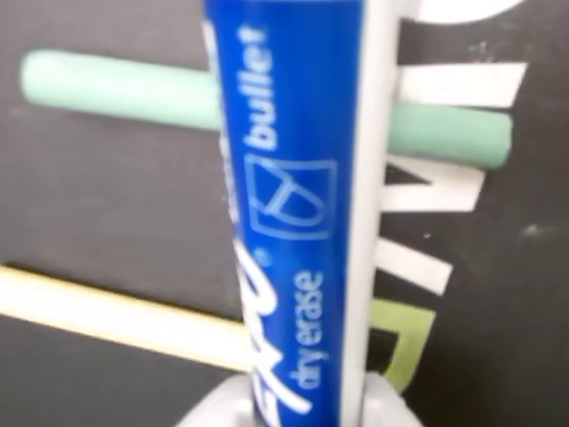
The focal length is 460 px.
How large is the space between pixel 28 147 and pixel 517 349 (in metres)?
0.112

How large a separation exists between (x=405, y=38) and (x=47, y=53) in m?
0.059

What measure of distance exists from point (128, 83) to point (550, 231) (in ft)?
0.271

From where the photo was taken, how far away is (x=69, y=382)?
0.128 metres

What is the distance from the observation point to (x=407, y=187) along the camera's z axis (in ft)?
0.291

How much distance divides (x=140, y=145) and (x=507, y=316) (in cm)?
8.5

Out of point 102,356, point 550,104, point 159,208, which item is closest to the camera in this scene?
point 550,104

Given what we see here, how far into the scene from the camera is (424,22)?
0.241ft

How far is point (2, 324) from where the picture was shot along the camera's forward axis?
12.1cm

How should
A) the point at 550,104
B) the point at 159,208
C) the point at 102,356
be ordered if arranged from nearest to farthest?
the point at 550,104 < the point at 159,208 < the point at 102,356

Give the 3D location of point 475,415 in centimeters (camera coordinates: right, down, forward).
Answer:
(4.7, 5.0, 11.5)

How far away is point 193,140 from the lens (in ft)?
0.296

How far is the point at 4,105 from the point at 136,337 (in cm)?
5.3

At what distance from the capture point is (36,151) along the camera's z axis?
0.096m

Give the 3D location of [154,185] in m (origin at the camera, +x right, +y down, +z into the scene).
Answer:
(-0.026, -0.006, 0.096)

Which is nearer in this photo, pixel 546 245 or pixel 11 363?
pixel 546 245

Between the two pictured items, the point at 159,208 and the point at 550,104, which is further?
the point at 159,208

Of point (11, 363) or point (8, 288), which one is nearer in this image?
point (8, 288)

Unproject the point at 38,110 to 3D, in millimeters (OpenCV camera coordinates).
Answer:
(-46, -20, 91)

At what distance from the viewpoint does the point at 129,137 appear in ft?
0.300

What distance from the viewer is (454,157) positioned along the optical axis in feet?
0.246

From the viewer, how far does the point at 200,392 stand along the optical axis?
124 millimetres
